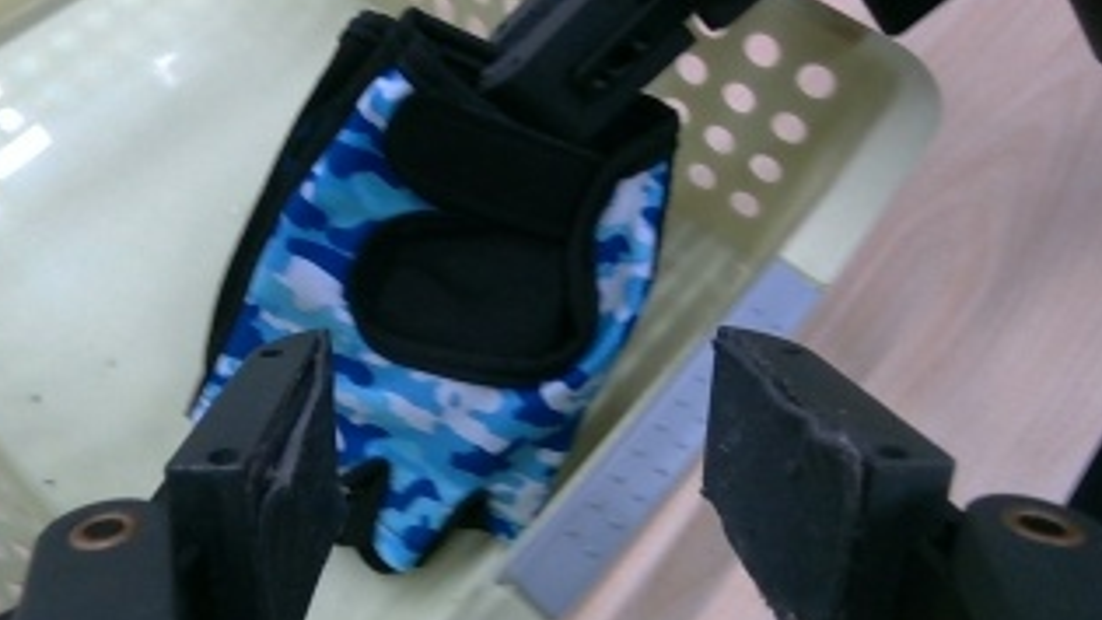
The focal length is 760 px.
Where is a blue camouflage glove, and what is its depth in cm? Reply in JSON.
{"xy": [453, 236], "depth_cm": 16.1}
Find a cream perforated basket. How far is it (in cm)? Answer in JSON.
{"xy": [19, 78], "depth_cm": 26.6}
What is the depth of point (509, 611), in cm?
11.1
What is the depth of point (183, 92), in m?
0.264
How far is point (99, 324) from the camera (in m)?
0.223
